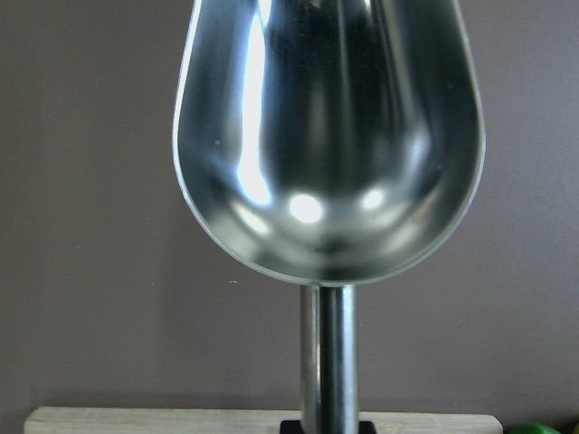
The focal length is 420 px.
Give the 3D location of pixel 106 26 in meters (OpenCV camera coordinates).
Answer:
(-0.121, -0.124, 0.274)

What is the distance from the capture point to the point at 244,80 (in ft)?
0.479

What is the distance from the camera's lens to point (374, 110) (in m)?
0.145

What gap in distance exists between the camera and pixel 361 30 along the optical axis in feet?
0.481

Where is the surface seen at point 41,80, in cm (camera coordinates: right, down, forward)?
(-16.4, -8.9, 27.4)

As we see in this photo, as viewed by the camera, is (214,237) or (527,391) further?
(527,391)

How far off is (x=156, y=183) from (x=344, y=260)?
7.60 inches

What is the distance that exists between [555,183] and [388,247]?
243 millimetres

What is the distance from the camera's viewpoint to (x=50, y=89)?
0.275 metres

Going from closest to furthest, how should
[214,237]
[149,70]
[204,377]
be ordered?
[214,237]
[149,70]
[204,377]

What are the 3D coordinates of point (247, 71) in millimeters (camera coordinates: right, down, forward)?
(-15, -50, 147)

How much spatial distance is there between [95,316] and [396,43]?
26.1 cm

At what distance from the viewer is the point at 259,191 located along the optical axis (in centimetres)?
14.2

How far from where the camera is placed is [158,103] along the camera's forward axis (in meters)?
0.281

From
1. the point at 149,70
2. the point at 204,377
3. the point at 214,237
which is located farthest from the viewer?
the point at 204,377

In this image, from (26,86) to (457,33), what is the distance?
0.263 m

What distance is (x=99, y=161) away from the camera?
0.282 metres

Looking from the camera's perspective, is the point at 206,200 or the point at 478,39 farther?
the point at 478,39

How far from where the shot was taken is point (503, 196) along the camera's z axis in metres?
0.305

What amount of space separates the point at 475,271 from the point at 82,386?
29.4 cm

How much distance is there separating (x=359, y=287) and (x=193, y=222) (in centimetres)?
12.8

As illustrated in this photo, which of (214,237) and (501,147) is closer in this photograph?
(214,237)

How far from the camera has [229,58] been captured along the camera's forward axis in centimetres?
14.4
